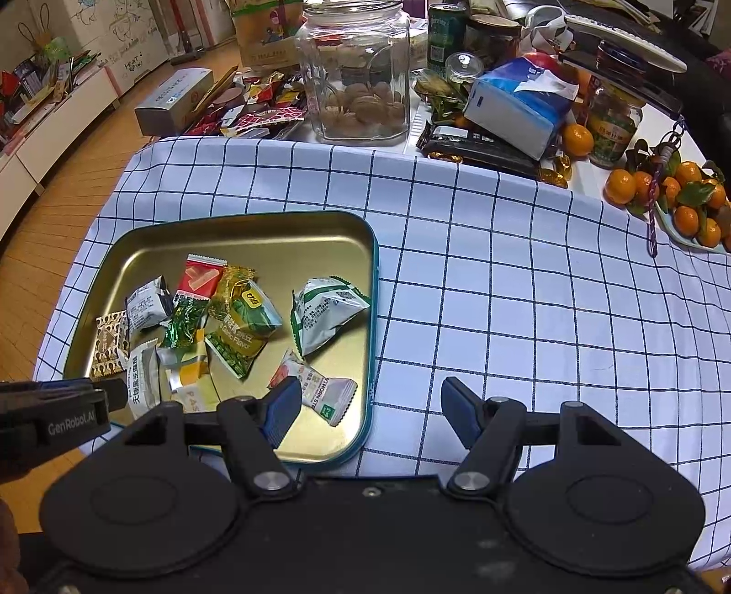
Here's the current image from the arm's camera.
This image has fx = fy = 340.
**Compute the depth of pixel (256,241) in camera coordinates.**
32.0 cm.

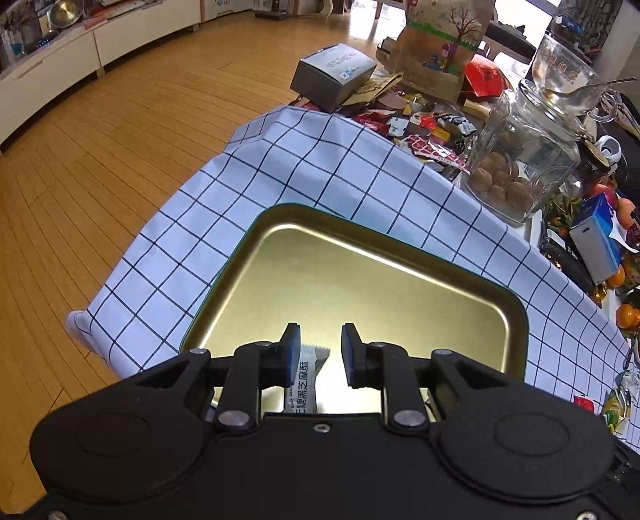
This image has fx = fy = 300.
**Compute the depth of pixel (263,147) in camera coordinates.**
32.6 cm.

